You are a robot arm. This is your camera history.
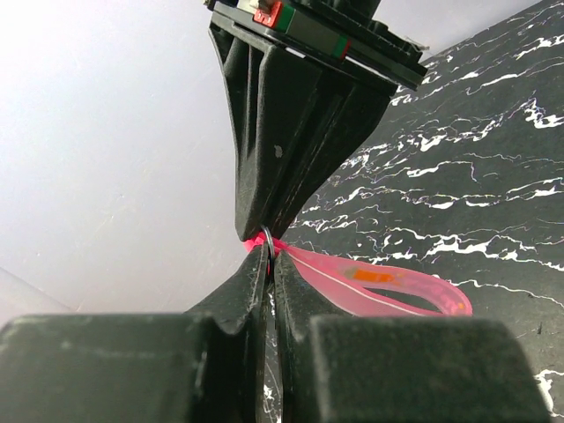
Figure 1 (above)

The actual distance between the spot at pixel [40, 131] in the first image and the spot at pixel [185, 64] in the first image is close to 28.4 centimetres.
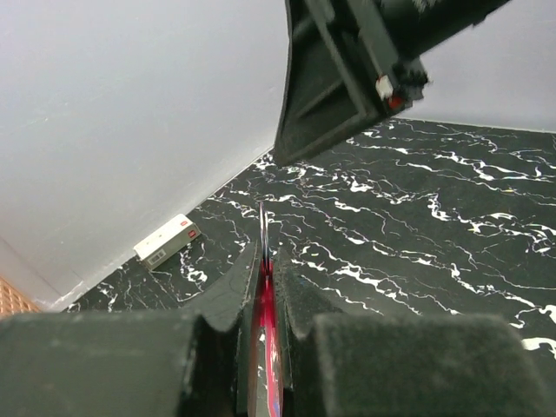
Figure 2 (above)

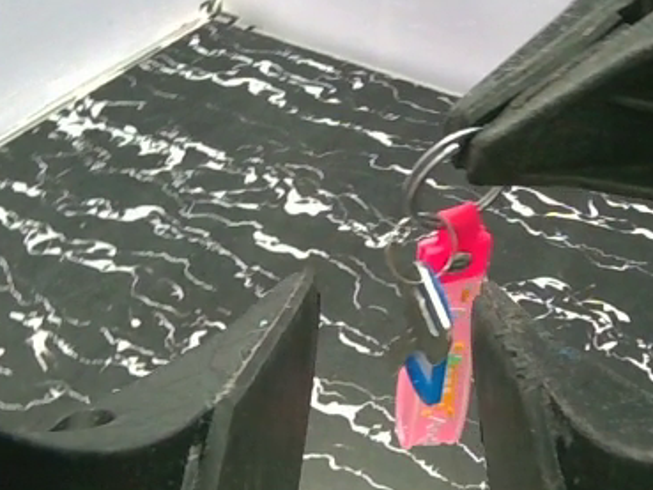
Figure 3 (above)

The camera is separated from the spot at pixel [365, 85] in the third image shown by 75.5 centimetres.
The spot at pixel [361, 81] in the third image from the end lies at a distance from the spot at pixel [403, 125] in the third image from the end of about 48.8 centimetres.
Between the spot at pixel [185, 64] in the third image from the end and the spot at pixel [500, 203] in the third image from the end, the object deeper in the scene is the spot at pixel [185, 64] in the third image from the end.
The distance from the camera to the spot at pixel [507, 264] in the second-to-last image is 39.8 centimetres.
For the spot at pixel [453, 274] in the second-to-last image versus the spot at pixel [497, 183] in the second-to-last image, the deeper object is the spot at pixel [497, 183] in the second-to-last image.
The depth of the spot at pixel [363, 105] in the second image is 18.4 centimetres.
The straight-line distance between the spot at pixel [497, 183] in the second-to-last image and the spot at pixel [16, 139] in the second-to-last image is 74.5 centimetres.
